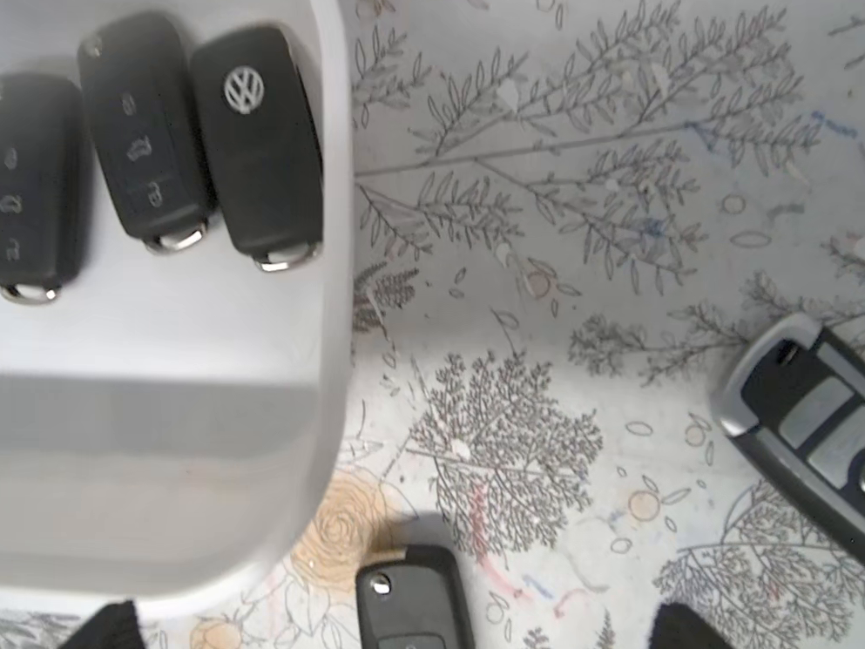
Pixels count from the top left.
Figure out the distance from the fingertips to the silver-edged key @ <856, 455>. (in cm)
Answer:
~14 cm
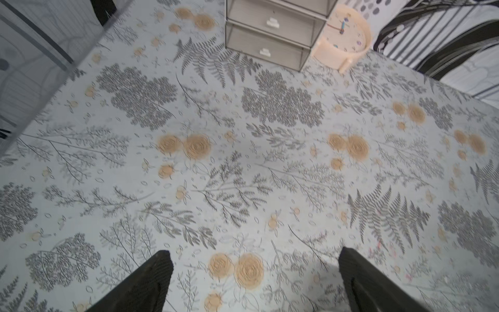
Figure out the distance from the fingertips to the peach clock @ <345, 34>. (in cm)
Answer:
~42 cm
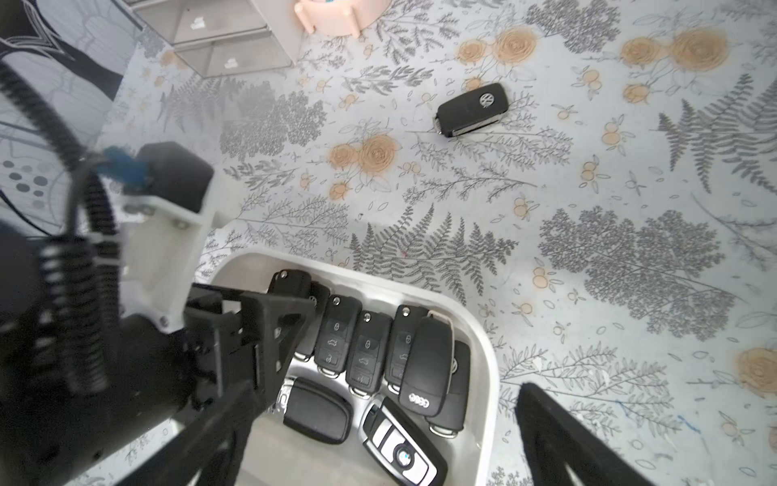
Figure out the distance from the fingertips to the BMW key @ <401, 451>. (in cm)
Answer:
~16 cm
